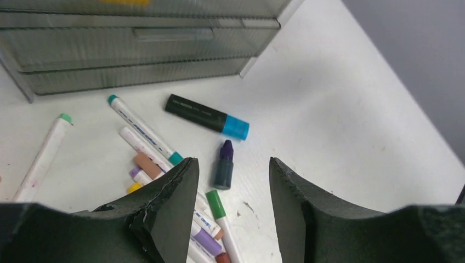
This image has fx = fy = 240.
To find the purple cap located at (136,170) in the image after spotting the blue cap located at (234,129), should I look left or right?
left
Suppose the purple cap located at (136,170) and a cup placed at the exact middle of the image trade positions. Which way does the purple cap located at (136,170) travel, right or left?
right
